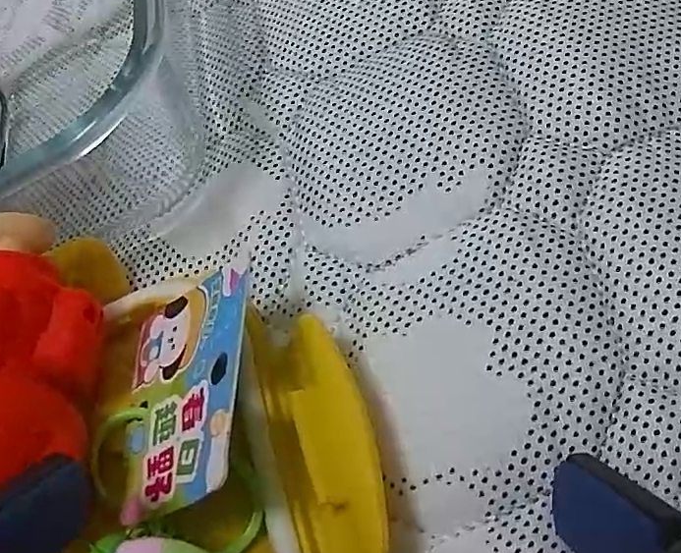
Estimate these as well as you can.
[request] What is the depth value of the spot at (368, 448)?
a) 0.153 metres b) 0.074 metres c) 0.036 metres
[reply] a
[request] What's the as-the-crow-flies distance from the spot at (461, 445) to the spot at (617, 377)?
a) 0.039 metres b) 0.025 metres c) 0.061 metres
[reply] a
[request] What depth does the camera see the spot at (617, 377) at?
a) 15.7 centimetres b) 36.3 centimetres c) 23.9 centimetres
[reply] a
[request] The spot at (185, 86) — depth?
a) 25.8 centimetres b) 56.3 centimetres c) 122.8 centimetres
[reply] a
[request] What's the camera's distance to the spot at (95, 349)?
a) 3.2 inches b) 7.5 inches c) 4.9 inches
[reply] b
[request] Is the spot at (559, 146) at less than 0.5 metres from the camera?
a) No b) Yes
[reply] b
